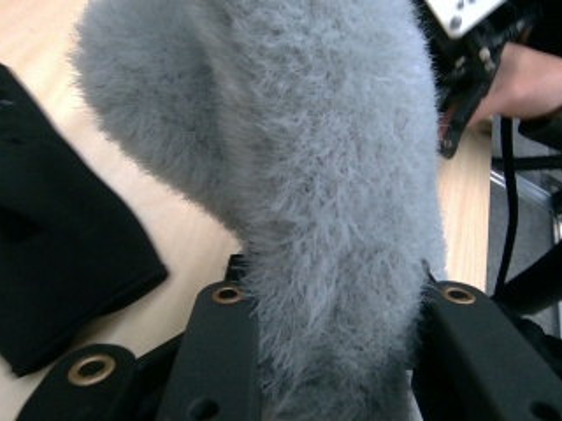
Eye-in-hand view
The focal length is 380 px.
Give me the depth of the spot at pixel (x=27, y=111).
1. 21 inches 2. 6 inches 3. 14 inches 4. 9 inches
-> 4. 9 inches
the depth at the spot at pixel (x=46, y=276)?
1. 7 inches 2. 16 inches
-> 1. 7 inches
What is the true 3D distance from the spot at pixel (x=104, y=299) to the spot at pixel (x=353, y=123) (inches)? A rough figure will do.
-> 7 inches
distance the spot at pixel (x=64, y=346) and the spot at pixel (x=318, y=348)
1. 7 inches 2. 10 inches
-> 1. 7 inches
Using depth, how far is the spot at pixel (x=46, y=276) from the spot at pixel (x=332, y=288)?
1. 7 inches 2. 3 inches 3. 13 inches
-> 1. 7 inches
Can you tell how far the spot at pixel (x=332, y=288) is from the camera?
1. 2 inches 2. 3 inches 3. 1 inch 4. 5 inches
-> 2. 3 inches
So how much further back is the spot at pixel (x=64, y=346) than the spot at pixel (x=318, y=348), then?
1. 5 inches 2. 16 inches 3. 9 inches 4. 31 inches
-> 1. 5 inches
